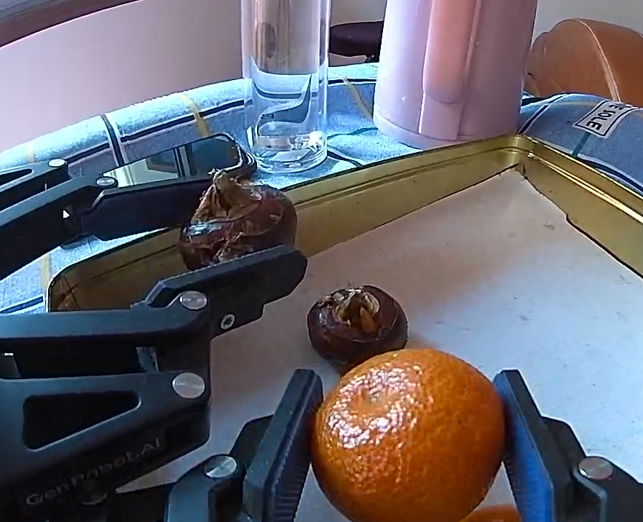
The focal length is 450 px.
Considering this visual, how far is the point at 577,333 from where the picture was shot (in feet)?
0.615

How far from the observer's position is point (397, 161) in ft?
0.755

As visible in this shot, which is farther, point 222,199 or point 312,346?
point 312,346

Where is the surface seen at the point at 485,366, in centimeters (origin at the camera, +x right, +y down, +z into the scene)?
(6.9, 4.5, 17.7)

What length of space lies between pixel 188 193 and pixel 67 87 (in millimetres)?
1248

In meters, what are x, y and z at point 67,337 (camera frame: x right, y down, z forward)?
(-0.059, 0.017, 0.090)

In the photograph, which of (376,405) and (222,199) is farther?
(222,199)

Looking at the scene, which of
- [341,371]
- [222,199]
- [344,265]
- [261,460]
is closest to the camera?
[261,460]

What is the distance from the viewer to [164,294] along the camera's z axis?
113 millimetres

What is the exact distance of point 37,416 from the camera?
0.073 meters

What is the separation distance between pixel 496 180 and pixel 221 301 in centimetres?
21.8

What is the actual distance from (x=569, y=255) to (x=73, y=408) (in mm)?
249

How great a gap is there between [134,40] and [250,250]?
4.707 ft

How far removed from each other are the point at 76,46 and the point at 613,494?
4.660ft

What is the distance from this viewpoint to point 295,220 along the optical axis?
162 mm

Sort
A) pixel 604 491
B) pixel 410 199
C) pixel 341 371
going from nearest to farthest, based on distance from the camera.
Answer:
pixel 604 491 → pixel 341 371 → pixel 410 199

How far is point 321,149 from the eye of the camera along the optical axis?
0.344 meters

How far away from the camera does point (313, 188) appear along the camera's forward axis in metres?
0.213

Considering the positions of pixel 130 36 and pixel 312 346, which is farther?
pixel 130 36

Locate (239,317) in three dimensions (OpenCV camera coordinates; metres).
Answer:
(-0.024, 0.016, 0.127)

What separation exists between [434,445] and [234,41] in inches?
76.64

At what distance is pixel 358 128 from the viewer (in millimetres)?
400

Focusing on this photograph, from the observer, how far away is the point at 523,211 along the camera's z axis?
259mm
